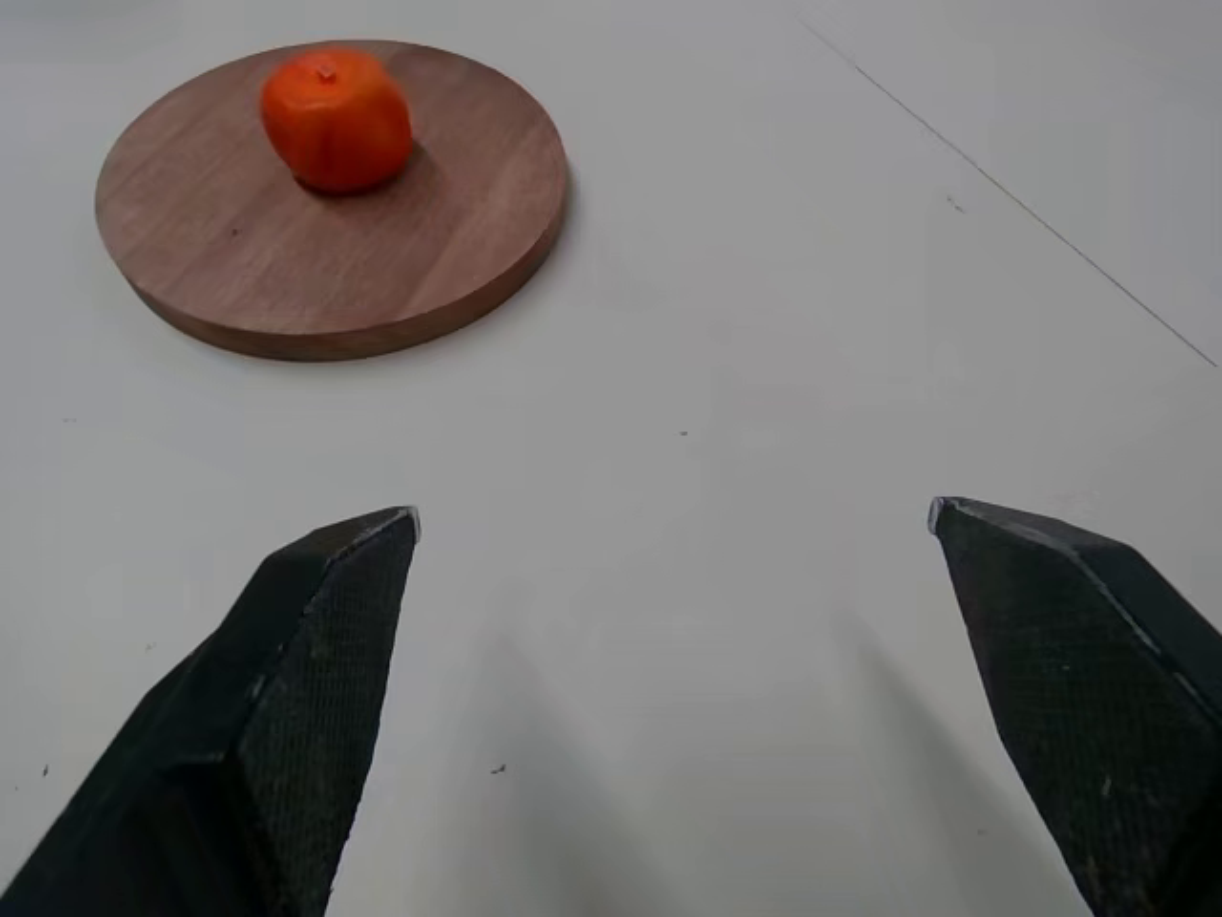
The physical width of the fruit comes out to 3.9 cm.
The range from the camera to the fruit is 20.4 cm.
